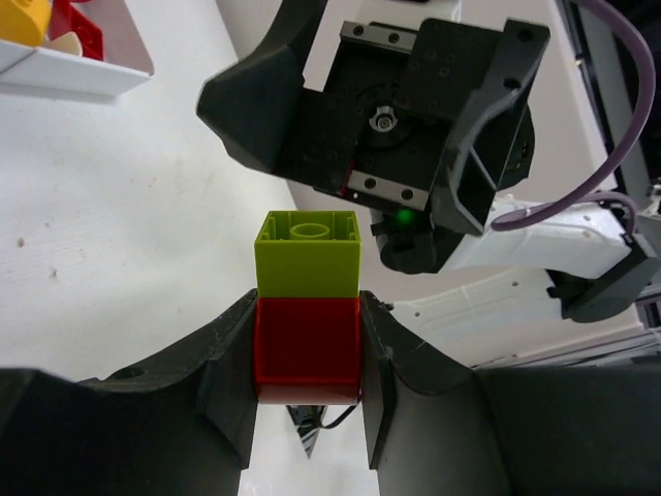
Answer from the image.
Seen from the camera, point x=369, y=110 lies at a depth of 21.4 cm.
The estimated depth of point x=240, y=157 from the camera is 19.3 cm.
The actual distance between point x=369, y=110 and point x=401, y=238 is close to 12.1 cm.
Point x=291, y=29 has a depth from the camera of 19.5 cm.
